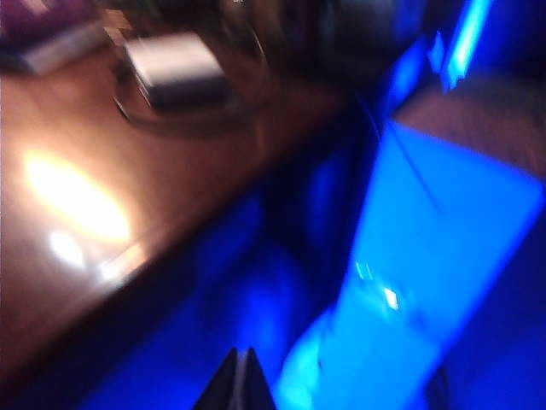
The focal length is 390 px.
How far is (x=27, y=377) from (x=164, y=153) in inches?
7.16

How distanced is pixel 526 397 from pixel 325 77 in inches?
38.08

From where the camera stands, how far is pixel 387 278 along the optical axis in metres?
0.385

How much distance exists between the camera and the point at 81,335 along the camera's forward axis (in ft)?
0.654

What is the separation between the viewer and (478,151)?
273 mm

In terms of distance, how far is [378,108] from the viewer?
1.588 feet

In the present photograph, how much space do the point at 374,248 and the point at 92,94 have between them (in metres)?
0.316

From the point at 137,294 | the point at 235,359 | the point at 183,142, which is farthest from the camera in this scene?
the point at 183,142

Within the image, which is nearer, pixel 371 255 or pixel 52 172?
pixel 52 172

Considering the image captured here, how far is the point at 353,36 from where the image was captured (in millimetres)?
502

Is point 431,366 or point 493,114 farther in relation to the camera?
point 431,366

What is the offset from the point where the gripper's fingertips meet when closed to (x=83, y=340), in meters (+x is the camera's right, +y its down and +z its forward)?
(-0.091, 0.033, 0.104)

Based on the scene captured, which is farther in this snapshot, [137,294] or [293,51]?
[293,51]

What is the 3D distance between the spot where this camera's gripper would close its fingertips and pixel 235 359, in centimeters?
0.5

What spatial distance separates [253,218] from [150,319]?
109 millimetres

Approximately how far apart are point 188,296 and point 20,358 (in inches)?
4.08

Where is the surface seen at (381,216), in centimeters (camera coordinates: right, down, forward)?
(9.3, 1.2, 34.9)

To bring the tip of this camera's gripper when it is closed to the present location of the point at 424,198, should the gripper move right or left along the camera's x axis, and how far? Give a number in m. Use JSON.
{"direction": "right", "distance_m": 0.127}

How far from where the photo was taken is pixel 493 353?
3.380ft

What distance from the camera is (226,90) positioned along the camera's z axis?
40.0cm

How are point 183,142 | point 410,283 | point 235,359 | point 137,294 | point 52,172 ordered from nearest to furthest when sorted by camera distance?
1. point 235,359
2. point 137,294
3. point 52,172
4. point 183,142
5. point 410,283

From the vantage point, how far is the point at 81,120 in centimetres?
34.9

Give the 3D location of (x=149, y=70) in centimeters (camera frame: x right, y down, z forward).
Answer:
(-12.1, -12.5, 36.7)

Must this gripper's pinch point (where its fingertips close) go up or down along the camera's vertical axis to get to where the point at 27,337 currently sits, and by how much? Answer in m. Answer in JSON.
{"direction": "down", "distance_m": 0.028}

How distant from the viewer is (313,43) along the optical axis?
1.492 ft

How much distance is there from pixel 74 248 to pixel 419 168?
0.248m

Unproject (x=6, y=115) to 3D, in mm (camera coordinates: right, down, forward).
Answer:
(-246, -80, 352)
